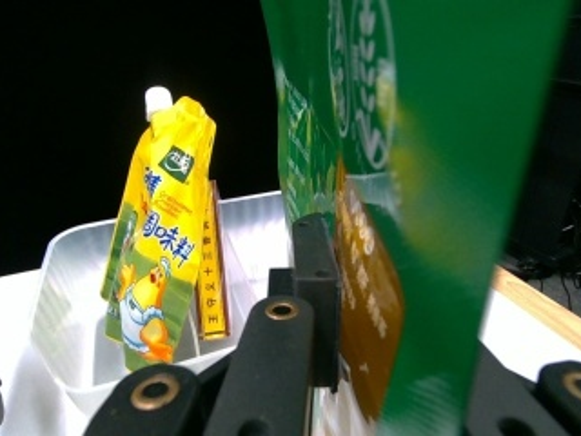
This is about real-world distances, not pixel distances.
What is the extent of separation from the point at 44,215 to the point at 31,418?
922 mm

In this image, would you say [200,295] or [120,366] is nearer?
[200,295]

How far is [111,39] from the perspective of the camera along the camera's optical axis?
0.940 m

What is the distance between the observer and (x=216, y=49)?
1.057 metres

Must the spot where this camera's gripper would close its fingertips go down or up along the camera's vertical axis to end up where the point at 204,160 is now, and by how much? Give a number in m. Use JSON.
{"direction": "up", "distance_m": 0.046}

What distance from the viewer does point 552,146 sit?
50.99 inches

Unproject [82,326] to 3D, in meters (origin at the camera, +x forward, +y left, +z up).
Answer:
(0.349, 0.184, -0.096)

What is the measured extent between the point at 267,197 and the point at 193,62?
0.797 meters

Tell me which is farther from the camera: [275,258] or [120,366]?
[275,258]

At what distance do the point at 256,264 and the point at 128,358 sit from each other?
0.521ft

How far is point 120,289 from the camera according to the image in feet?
0.952

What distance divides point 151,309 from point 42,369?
0.128 meters

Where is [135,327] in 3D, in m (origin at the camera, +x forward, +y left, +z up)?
(0.282, 0.111, -0.078)

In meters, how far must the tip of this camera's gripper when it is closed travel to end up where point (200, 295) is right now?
0.203

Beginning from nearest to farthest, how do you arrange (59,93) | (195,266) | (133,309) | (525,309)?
1. (195,266)
2. (133,309)
3. (525,309)
4. (59,93)

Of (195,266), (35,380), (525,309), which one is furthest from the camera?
(525,309)

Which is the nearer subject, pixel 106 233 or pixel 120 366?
pixel 120 366

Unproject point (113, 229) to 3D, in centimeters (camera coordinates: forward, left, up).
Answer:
(34.7, 15.5, -1.0)

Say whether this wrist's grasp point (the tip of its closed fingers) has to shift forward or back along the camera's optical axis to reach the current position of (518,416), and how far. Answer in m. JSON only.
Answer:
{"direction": "back", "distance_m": 0.062}

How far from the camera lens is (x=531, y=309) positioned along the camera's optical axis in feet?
1.262

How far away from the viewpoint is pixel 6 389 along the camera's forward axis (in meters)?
0.302

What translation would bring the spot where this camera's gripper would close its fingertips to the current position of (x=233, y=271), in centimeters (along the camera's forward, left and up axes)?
(27.8, 6.7, -4.6)

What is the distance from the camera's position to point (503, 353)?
325 mm

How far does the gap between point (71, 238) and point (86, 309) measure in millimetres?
72

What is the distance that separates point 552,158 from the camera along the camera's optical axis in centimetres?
131.2

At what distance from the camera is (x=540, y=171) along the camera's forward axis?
1352mm

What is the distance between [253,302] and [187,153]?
165 millimetres
